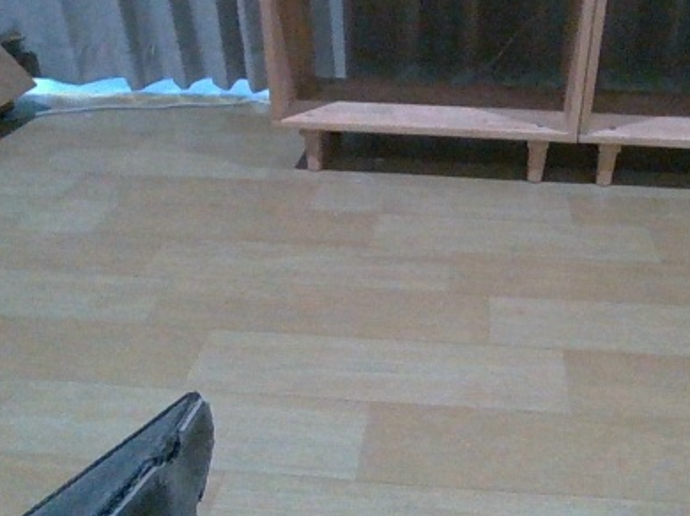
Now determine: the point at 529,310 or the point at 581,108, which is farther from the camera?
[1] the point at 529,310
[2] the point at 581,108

[2]

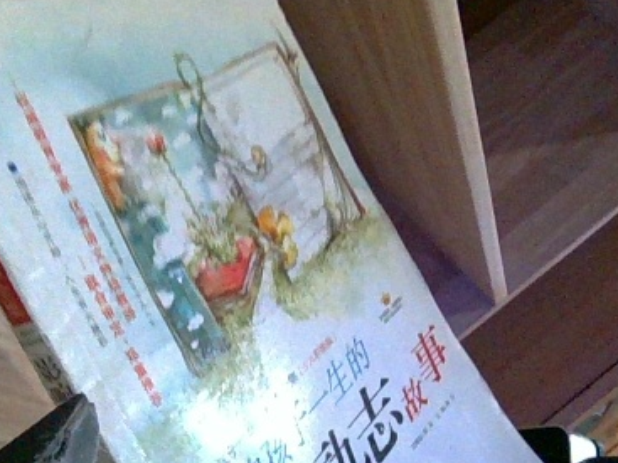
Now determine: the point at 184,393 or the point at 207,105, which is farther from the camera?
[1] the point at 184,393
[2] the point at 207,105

[2]

